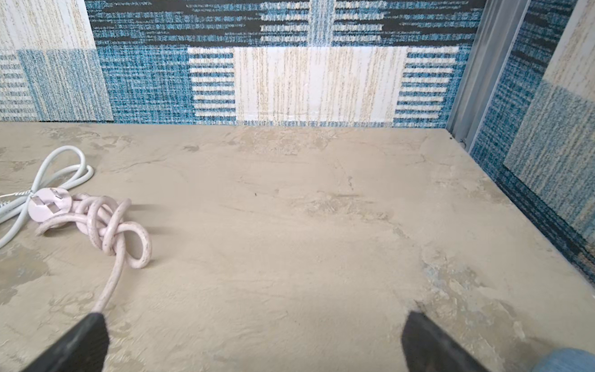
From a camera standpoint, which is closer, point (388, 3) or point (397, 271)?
point (397, 271)

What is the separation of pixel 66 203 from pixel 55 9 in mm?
306

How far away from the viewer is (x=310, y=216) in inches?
12.57

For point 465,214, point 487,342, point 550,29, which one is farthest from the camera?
point 550,29

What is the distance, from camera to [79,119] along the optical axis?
467 millimetres

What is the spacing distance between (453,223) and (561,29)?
0.746ft

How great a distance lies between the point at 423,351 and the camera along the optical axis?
9.4cm

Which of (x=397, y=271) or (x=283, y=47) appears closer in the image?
(x=397, y=271)

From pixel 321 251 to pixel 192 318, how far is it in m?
0.122

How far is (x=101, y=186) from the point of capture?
0.329 m

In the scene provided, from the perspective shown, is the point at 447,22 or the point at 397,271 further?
the point at 447,22

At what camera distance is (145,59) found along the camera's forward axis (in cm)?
42.9

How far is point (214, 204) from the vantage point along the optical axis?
0.321 meters

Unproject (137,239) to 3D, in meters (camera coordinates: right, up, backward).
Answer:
(-0.153, -0.048, -0.275)

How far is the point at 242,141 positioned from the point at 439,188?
9.91 inches

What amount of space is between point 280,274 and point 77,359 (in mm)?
194

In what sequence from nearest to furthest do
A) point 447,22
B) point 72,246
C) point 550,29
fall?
point 72,246
point 550,29
point 447,22

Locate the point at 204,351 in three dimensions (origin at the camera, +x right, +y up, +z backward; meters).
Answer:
(-0.065, -0.105, -0.210)

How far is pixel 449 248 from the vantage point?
0.303m

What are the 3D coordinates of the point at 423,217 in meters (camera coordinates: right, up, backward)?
(0.124, -0.028, -0.334)

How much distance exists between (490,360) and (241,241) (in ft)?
0.644

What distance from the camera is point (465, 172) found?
400mm

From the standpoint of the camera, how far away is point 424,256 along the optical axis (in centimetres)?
29.5
